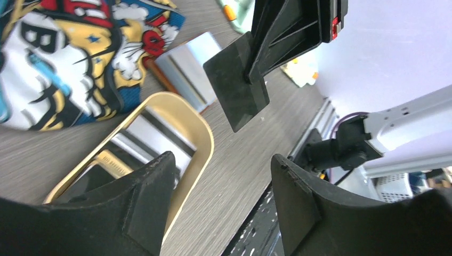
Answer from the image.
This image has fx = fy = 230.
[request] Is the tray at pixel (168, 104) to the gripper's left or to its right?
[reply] left
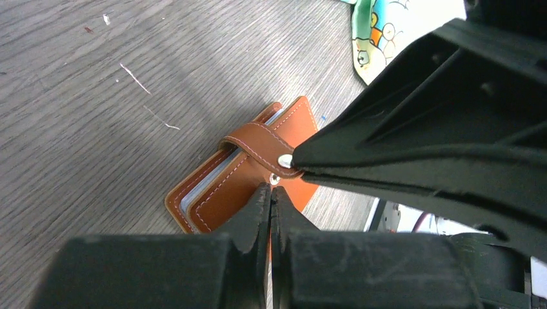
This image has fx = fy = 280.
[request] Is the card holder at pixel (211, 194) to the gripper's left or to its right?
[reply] left
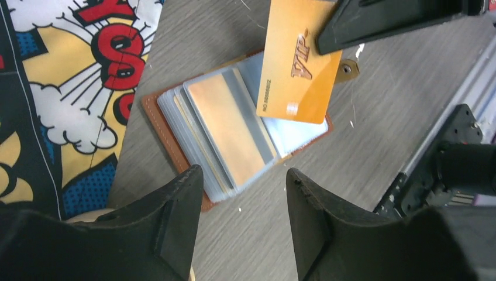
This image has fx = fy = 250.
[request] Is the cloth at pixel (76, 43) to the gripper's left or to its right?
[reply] left
